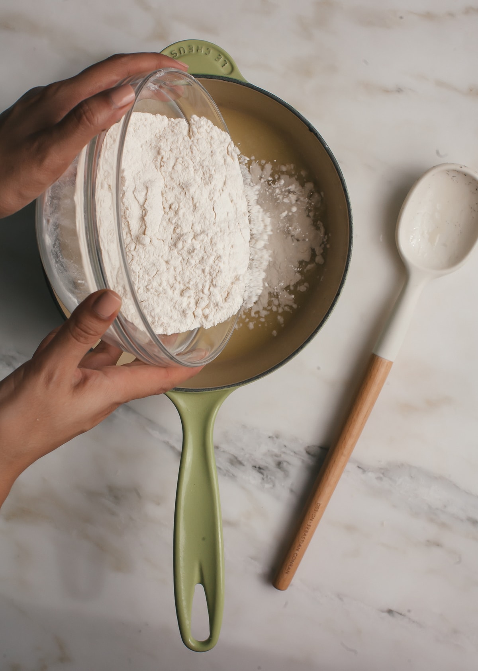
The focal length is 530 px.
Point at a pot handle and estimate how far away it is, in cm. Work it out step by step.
Location: (198, 515)
Endpoints: (198, 392), (198, 650)
Size in pixels = 650 - 392 = 258 px
Actual size ~ 16.2 cm
Distance = focal length * actual size / size in pixels = 530 * 16.2 / 258 = 33.3 cm
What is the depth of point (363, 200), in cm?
36.6
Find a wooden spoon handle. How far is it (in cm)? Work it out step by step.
Location: (333, 467)
Endpoints: (279, 588), (382, 358)
Size in pixels = sqrt((382 - 279)**2 + (588 - 358)**2) = 252 px
Actual size ~ 17.2 cm
Distance = focal length * actual size / size in pixels = 530 * 17.2 / 252 = 36.2 cm
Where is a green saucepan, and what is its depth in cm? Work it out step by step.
Location: (247, 345)
Endpoints: (195, 645), (279, 100)
Size in pixels = sqrt((279 - 195)**2 + (645 - 100)**2) = 551 px
Actual size ~ 35.4 cm
Distance = focal length * actual size / size in pixels = 530 * 35.4 / 551 = 34.1 cm
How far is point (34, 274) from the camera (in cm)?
36.6
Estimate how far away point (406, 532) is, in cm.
38.2
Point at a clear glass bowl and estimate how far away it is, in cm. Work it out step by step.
Location: (83, 233)
Endpoints: (119, 346), (123, 80)
Size in pixels = sqrt((123 - 119)**2 + (346 - 80)**2) = 266 px
Actual size ~ 13.7 cm
Distance = focal length * actual size / size in pixels = 530 * 13.7 / 266 = 27.3 cm
